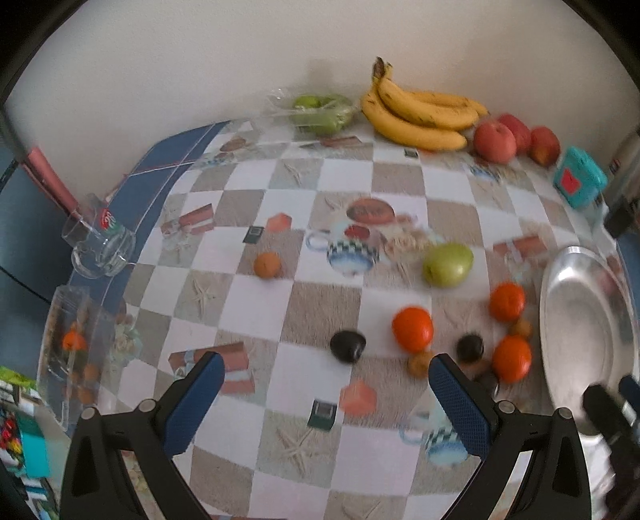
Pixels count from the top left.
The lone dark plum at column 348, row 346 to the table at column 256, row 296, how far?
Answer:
approx. 10.7 centimetres
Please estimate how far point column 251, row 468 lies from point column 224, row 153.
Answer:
approx. 45.7 centimetres
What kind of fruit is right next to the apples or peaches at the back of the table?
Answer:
A bunch of bananas is next to the reddish fruits.
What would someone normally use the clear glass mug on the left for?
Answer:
It is normally used for holding and drinking beverages.
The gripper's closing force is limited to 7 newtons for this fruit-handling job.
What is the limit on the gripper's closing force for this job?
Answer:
The closing force is limited to 7 newtons.
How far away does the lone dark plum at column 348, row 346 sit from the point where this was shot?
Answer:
approx. 18.6 centimetres
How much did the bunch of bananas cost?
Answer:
The photo doesn't show a price, so I can't tell what the bananas cost.
